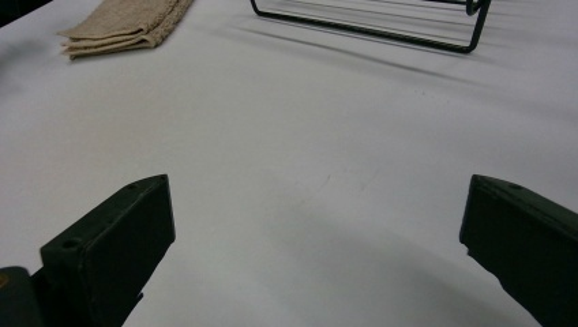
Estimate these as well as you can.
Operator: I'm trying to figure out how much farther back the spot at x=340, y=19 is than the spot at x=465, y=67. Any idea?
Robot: roughly 6.8 cm
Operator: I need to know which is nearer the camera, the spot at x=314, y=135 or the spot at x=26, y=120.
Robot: the spot at x=314, y=135
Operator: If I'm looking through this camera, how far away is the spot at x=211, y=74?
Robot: roughly 24.6 cm
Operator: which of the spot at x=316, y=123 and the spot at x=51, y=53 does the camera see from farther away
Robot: the spot at x=51, y=53
